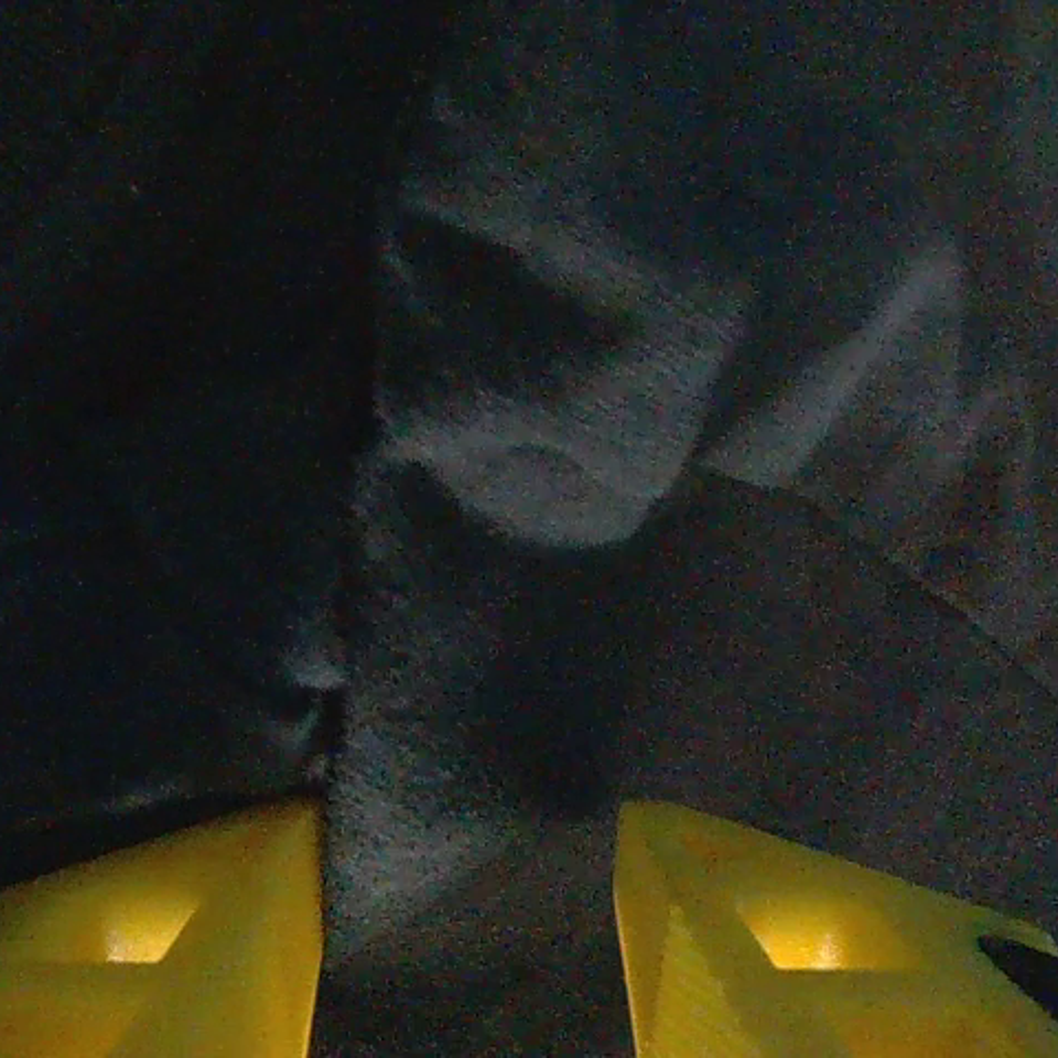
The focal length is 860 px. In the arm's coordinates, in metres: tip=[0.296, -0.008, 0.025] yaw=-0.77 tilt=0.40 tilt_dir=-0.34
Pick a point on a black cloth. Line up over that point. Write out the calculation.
Black cloth: at (483, 441)
Going straight down, the gripper lands at: (469, 838)
Offset right in the image ≈ 0.003 m
Offset up in the image ≈ 0.043 m
Image right, in the arm's axes = (cos(yaw), sin(yaw)) = (cos(-0.77), sin(-0.77)) = (0.718, -0.696)
Image up, in the arm's axes = (-sin(yaw), cos(yaw)) = (0.696, 0.718)
Move = offset right · image right + offset up · image up = 0.003 · (0.718, -0.696) + 0.043 · (0.696, 0.718) = (0.032, 0.029) m
Goal = tip + move = (0.296, -0.008) + (0.032, 0.029) = (0.328, 0.021) m
Length of the move = √(0.032² + 0.029²) = 0.043 m
Lined up before the move (within 0.02 m)? 0.043 ≥ 0.02, so no
